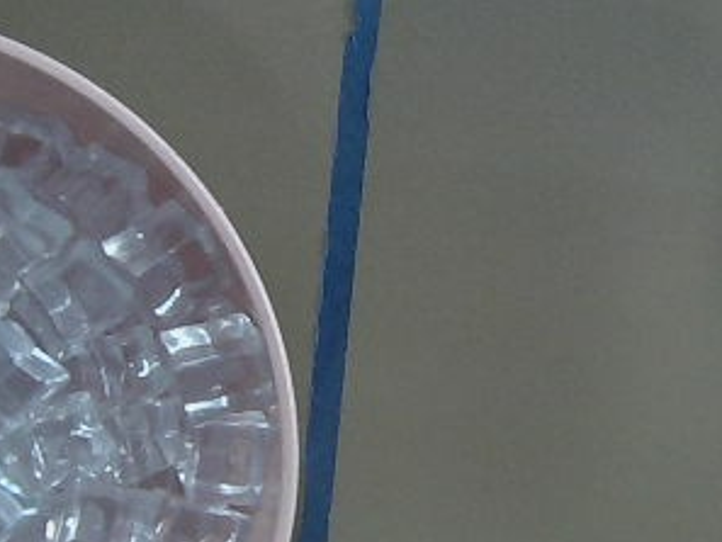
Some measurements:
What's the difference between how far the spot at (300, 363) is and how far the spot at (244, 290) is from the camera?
about 0.068 m
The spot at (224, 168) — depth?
about 0.358 m
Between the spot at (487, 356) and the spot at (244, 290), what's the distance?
about 0.097 m
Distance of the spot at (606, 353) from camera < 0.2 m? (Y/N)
N
